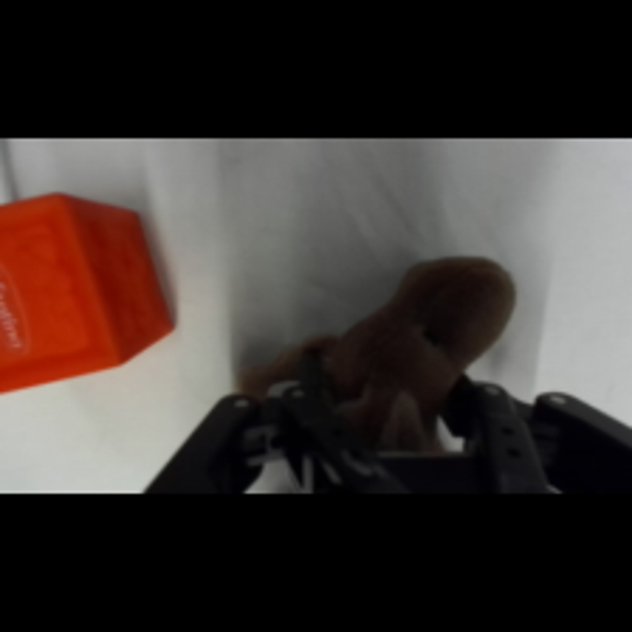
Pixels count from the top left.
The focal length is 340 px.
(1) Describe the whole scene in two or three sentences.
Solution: A dark gripper reaches in from the bottom of the view, around a brown object that looks like a soft toy. An orange-red object with flat, angled sides is partly visible at the left edge. Both rest on a pale, whitish surface, and black bands fill the top and bottom of the picture.
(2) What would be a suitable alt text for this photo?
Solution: Gripper around a brown plush-like object
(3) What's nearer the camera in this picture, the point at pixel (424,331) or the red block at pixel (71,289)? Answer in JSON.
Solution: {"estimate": "red block"}
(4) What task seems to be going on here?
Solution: The gripper seems to be picking up or putting down a brown, soft-looking object.
